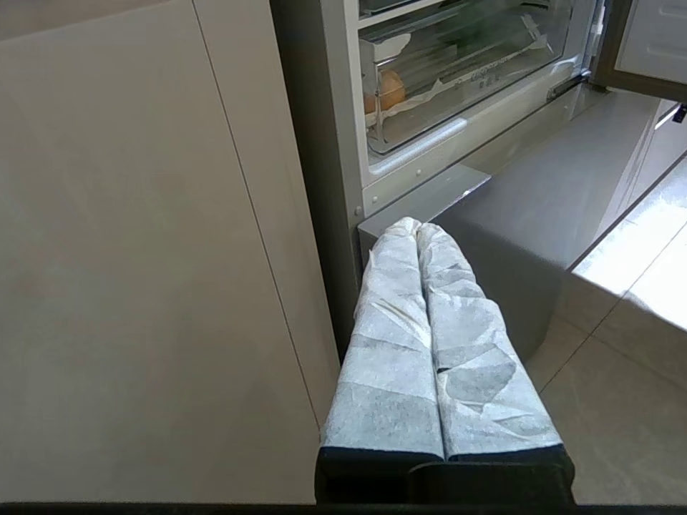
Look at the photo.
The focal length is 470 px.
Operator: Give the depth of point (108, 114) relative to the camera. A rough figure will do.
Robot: 35 centimeters
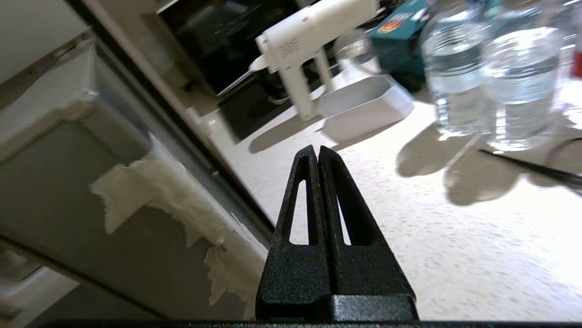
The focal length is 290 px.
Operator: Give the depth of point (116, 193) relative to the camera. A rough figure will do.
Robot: 12 centimeters
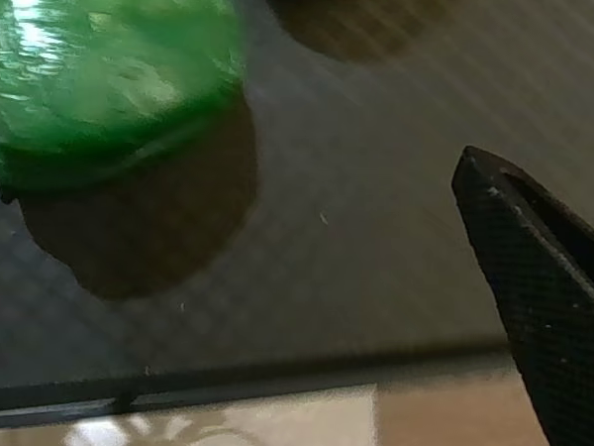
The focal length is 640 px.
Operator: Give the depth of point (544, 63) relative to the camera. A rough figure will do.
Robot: 27 centimeters
